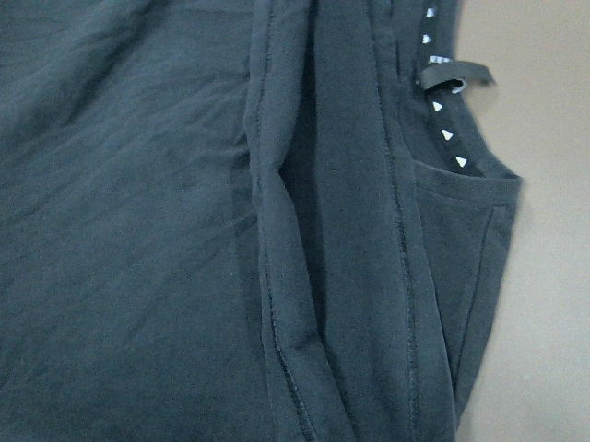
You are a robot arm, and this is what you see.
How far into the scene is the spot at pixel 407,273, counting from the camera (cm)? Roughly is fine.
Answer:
24
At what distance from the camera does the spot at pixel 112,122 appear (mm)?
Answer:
286
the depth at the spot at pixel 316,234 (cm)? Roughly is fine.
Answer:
25
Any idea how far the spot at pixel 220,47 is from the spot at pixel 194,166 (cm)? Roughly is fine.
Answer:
9
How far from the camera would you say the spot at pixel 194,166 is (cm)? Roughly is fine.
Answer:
27
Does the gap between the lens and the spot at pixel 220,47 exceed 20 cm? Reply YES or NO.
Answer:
YES
